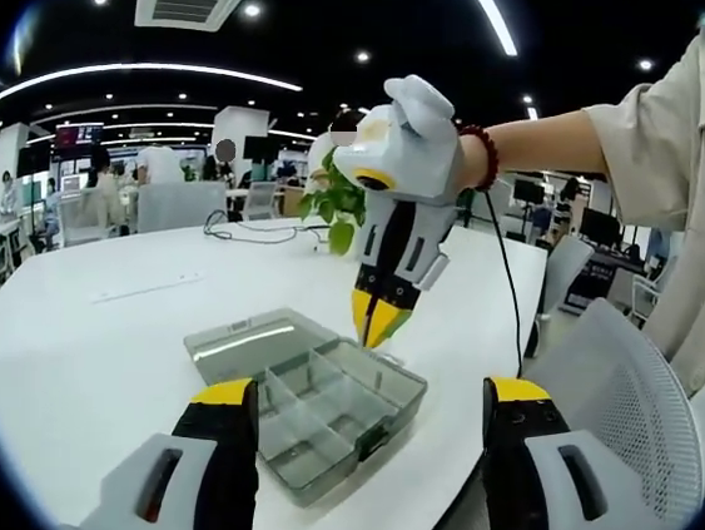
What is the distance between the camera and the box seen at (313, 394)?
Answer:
Close to 10.0 inches.
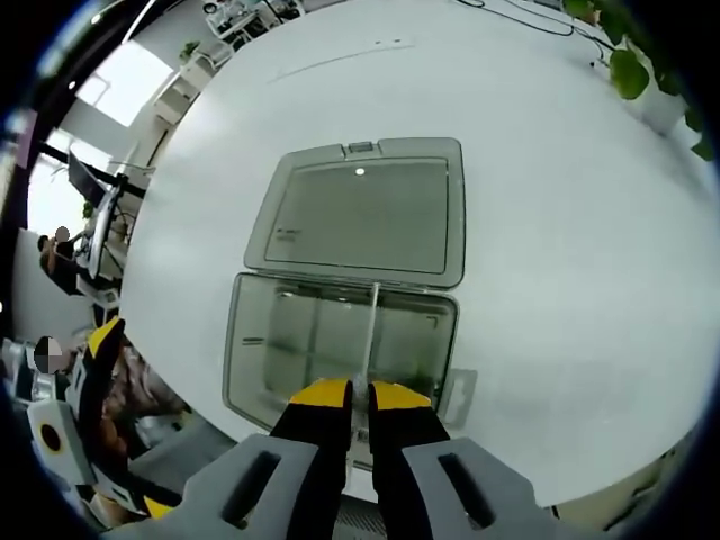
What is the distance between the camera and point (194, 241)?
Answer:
Close to 10.9 inches.
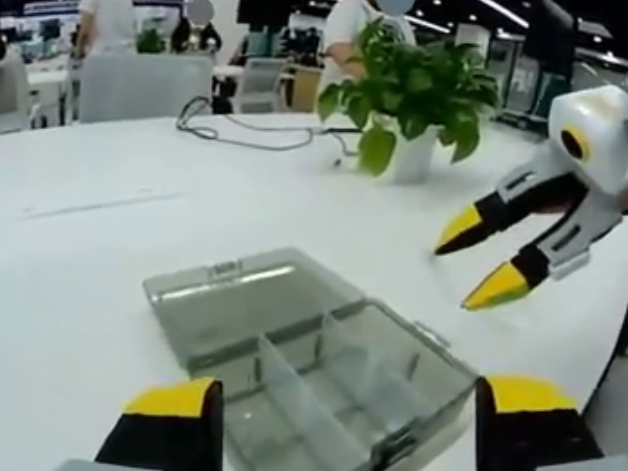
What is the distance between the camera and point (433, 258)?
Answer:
Close to 18.6 inches.
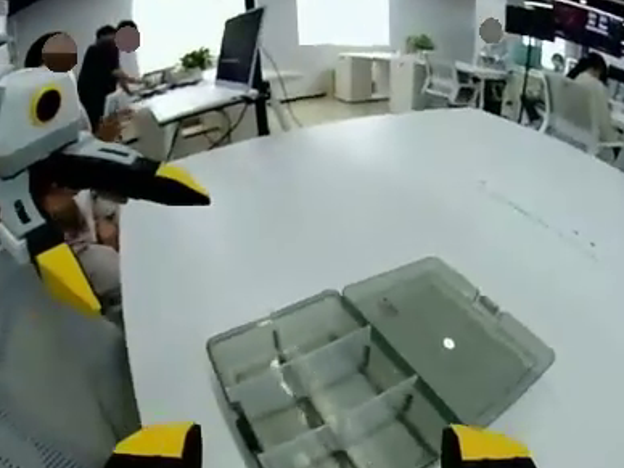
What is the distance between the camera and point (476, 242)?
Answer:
Close to 15.7 inches.
